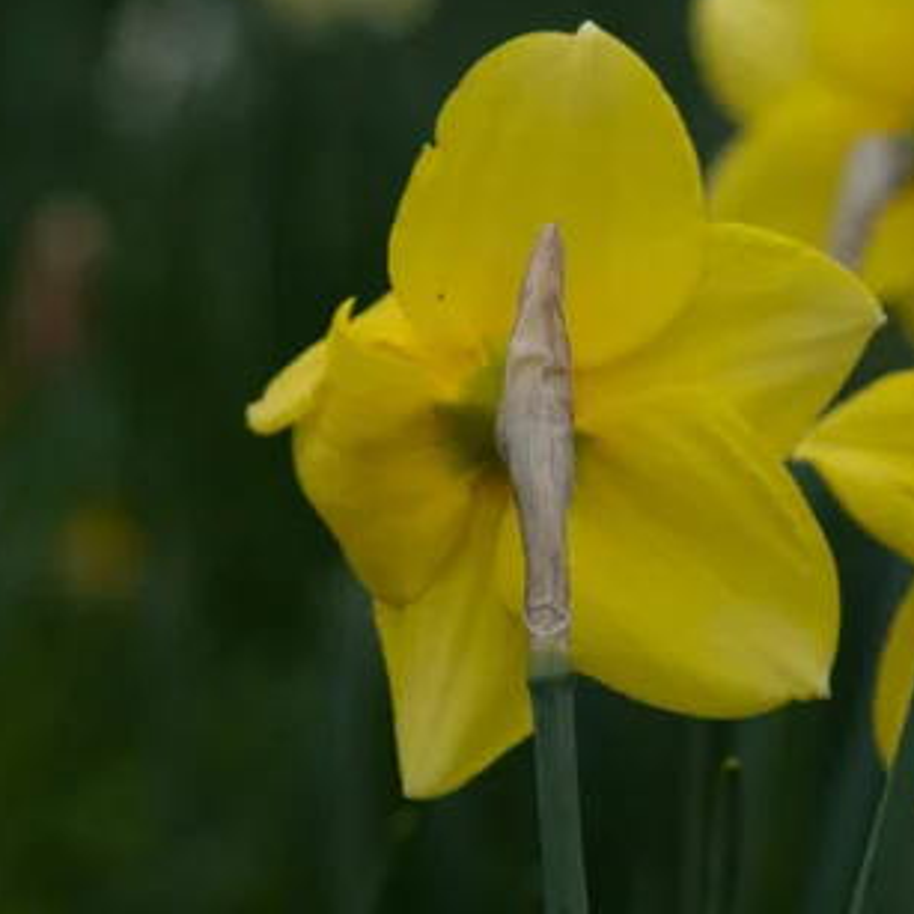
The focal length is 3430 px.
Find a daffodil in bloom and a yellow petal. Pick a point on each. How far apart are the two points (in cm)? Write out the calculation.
Daffodil in bloom: at (641, 415), depth ≈ 39.9 cm
Yellow petal: at (540, 177), depth ≈ 40.1 cm
Difference across the image ≈ 3.0 cm
Depth difference = 40.1 − 39.9 = 0.2 cm
Distance = √(difference across the image² + depth difference²) = √(3.0² + 0.2²) = 3.0 cm
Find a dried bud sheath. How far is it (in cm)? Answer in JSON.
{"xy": [540, 445], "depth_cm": 36.7}
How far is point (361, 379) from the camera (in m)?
0.398
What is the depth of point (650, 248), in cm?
39.9
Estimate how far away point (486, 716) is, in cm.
40.5
